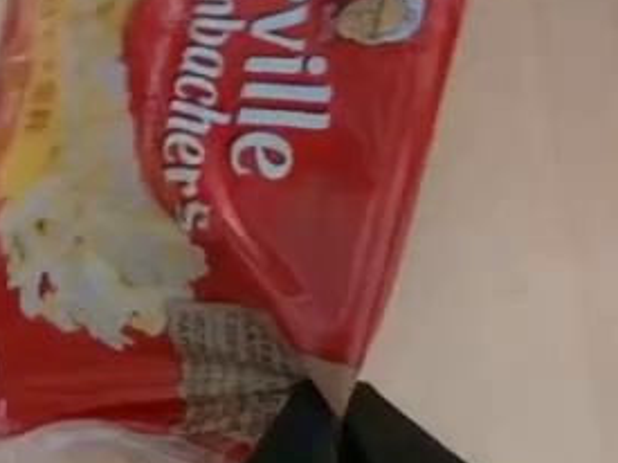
Camera distance of the surface at (459,70)? Round it.
The estimated depth of the surface at (459,70) from the camera is 17 centimeters.
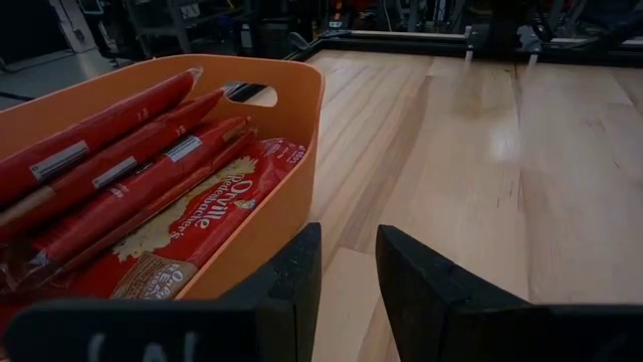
Camera distance of the surface at (268,19)? Round it.
The estimated depth of the surface at (268,19) from the camera is 287 centimeters.
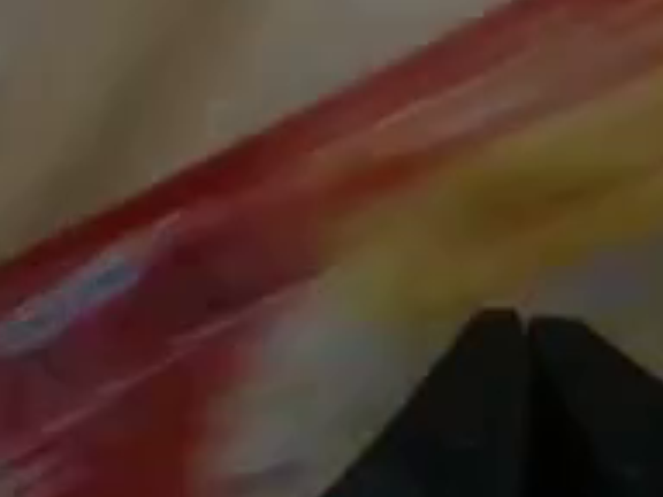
Camera distance of the surface at (167,488)? Round it.
The estimated depth of the surface at (167,488) from the camera is 12 centimeters.
